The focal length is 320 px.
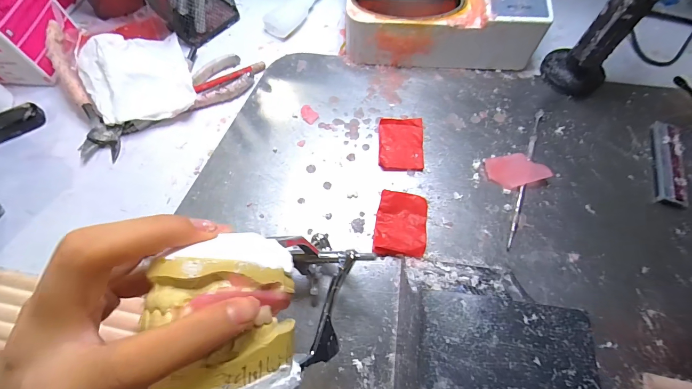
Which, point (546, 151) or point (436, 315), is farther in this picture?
point (546, 151)

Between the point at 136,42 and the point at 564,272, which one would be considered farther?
the point at 136,42

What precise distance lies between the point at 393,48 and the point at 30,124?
0.363 m

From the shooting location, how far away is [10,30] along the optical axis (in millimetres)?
292

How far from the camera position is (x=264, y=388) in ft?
0.466

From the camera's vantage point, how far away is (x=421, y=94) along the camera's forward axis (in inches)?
12.86

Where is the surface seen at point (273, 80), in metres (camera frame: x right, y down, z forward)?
(-0.076, -0.121, 0.337)

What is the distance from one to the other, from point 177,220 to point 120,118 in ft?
0.722

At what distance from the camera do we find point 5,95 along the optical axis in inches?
12.57

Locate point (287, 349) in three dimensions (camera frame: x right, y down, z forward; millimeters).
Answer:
(-28, 73, 150)

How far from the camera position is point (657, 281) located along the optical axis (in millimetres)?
249

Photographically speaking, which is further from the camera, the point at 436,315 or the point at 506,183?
the point at 506,183

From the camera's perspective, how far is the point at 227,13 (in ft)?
1.219

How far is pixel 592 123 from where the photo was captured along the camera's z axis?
31.2cm

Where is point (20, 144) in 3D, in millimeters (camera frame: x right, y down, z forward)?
(-315, -48, 309)

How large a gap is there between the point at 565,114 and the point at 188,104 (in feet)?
1.219

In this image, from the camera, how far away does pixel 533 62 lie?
1.142 feet

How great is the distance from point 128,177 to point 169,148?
0.142 ft

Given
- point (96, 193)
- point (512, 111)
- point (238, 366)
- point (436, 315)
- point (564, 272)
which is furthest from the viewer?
point (512, 111)

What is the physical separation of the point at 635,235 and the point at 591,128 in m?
0.109

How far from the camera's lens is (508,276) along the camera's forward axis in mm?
244

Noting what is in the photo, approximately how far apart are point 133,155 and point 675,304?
18.61 inches

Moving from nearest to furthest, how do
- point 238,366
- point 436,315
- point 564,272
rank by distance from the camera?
point 238,366
point 436,315
point 564,272
